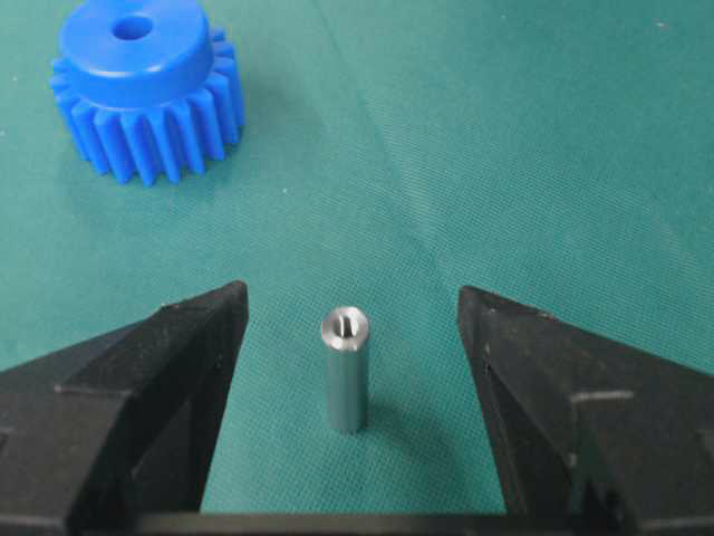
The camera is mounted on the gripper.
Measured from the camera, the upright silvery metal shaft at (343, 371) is 0.175m away.
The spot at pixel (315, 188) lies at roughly 0.261m from the camera.
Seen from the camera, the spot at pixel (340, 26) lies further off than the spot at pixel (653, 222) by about 0.063m.
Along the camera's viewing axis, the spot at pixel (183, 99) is 0.245m out.
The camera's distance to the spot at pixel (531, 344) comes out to 0.116m.
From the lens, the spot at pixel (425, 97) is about 0.287m away.
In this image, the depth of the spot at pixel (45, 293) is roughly 0.236m.
